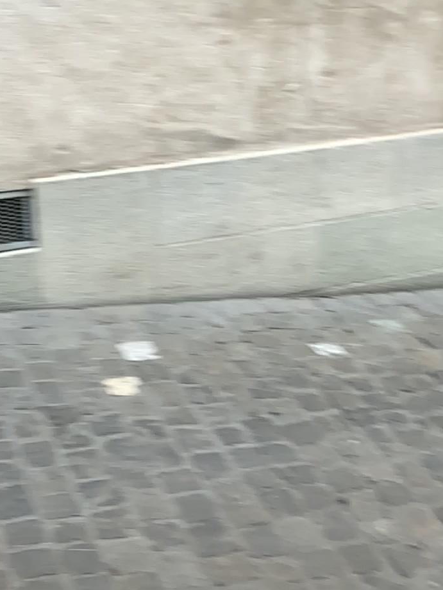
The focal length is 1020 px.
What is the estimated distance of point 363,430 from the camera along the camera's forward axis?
2860 mm

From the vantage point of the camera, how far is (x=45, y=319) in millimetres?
3149

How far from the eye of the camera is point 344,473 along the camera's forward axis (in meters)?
2.66

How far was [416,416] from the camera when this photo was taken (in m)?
2.97

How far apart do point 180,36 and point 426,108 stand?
88 centimetres

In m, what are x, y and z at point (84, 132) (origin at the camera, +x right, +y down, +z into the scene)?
(-0.41, -0.49, 3.03)

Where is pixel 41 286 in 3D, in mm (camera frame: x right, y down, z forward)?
(-563, -28, 3197)

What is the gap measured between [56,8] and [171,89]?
43 centimetres

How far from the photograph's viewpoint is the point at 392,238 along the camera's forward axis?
141 inches

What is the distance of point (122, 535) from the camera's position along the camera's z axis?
2319 millimetres

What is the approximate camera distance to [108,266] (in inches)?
128

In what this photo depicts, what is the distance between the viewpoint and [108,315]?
3252 mm

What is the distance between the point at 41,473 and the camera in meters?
2.48

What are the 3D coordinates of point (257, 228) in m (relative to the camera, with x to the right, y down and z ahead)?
(0.12, -0.22, 3.41)
